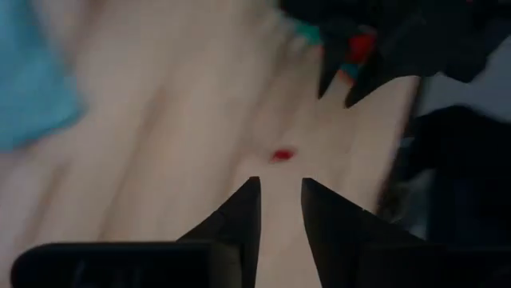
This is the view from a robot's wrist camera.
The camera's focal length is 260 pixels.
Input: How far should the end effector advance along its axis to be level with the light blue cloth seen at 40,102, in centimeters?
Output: approximately 22.5cm
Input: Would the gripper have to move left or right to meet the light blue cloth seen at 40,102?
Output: left
